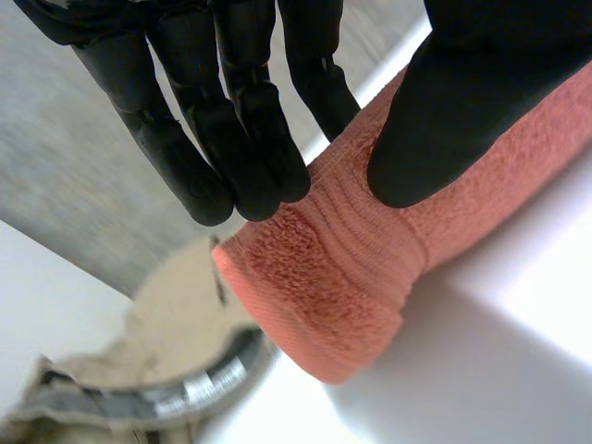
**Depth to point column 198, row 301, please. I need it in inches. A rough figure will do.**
Maybe 14 in.

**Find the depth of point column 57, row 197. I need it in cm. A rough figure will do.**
Estimated at 52 cm.

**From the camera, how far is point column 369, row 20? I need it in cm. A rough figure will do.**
Looks like 59 cm.

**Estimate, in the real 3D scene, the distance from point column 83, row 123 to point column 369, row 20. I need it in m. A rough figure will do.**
approx 0.46 m

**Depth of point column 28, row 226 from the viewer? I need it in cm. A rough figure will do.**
That's 52 cm.

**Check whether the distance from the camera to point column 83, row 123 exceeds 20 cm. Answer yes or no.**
yes

